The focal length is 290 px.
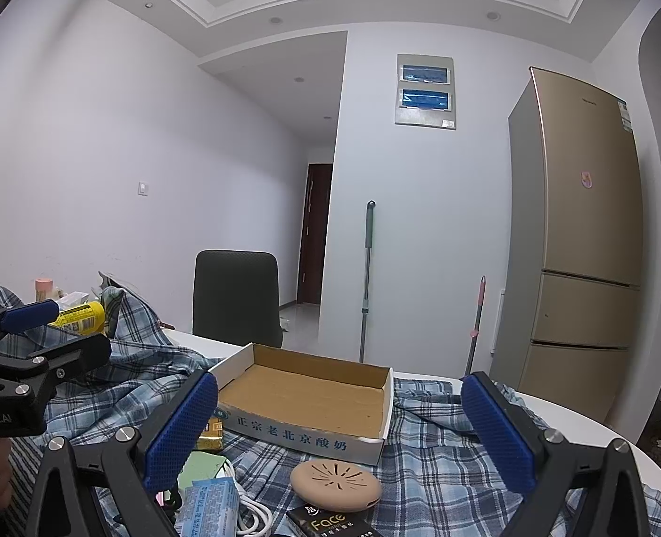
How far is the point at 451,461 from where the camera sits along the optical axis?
0.252m

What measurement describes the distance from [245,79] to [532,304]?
2.778 m

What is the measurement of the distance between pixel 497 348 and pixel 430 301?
43.4 centimetres

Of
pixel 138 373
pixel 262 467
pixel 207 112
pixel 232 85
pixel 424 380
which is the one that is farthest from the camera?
pixel 232 85

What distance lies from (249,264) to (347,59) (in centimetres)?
138.5

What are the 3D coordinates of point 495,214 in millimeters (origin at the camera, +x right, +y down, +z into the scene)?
(824, -286, 1274)

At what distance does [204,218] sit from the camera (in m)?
2.357

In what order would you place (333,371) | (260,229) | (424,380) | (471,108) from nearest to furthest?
(333,371) < (424,380) < (471,108) < (260,229)

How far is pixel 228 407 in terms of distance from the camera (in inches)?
11.20

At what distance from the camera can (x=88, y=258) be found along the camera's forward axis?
1.294 meters

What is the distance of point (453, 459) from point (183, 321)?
239.9cm

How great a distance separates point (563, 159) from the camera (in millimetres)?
735

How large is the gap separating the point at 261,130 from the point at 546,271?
10.183 ft

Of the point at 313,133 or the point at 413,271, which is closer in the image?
the point at 413,271

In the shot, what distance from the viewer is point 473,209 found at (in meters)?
1.311

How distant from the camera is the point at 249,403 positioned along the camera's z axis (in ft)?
1.170

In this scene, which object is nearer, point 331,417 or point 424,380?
point 331,417

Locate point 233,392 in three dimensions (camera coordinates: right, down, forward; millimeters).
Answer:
(-142, 178, 376)

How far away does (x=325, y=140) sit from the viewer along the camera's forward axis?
401.7 cm

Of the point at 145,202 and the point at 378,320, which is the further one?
the point at 145,202

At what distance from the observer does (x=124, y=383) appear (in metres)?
0.295

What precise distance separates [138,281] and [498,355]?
2.253 metres

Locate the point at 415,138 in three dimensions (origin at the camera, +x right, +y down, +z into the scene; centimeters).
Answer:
(44.3, -69.5, 138.0)
